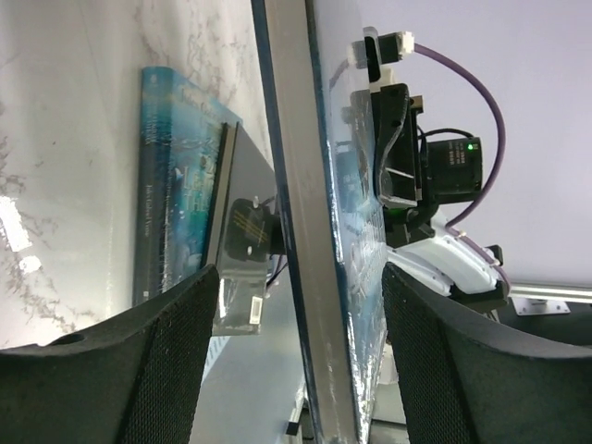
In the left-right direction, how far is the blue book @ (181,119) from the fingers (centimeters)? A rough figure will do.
10 left
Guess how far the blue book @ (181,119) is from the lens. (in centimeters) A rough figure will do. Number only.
31
